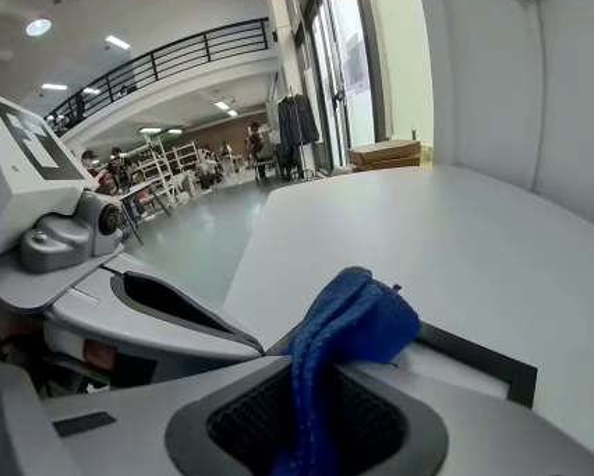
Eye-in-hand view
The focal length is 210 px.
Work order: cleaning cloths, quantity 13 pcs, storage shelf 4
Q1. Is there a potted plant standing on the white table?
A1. No.

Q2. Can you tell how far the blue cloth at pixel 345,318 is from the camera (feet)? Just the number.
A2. 0.3

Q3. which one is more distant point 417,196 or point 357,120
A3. point 357,120

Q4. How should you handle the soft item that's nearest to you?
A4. Grip it firmly; it won't break.

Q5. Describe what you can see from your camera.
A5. A gripper is at a blue cloth beside a large white table, with a big room behind containing people, racks, hanging dark clothes and a railed upper level.

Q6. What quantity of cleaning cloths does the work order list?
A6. 13 pcs

